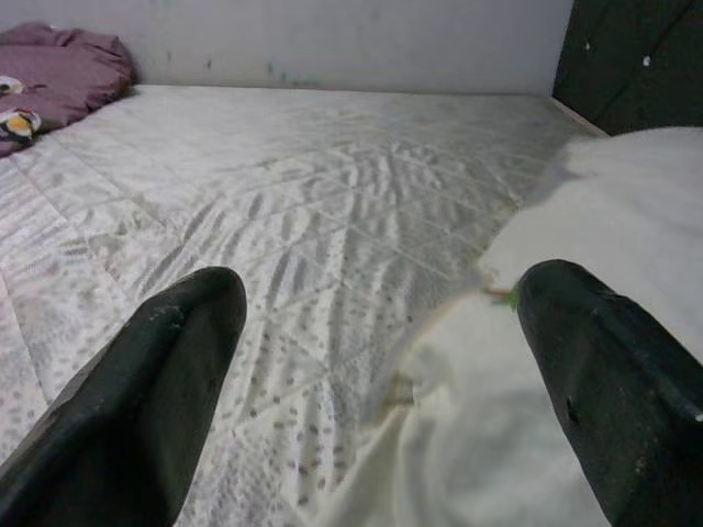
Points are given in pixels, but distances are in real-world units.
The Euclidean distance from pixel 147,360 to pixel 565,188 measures 40.3 centimetres.
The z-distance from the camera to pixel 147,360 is 6.2 centimetres.
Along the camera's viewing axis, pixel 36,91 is 112.1 centimetres out.
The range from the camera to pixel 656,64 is 83.9 centimetres.
